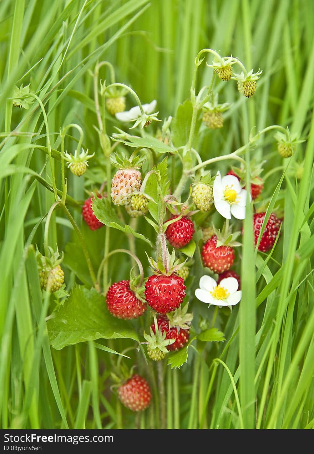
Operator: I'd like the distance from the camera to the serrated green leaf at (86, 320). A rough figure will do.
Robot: The distance between the lens and the serrated green leaf at (86, 320) is 24cm.
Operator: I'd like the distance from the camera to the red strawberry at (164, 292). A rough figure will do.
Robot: The distance between the lens and the red strawberry at (164, 292) is 22cm.
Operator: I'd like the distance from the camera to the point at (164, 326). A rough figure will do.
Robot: The distance between the lens and the point at (164, 326) is 23cm.
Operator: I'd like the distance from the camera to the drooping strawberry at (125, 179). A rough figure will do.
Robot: The distance between the lens and the drooping strawberry at (125, 179) is 22cm.
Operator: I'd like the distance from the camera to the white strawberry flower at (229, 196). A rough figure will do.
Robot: The distance between the lens and the white strawberry flower at (229, 196) is 24cm.
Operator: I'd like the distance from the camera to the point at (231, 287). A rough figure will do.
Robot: The distance between the lens and the point at (231, 287) is 24cm.
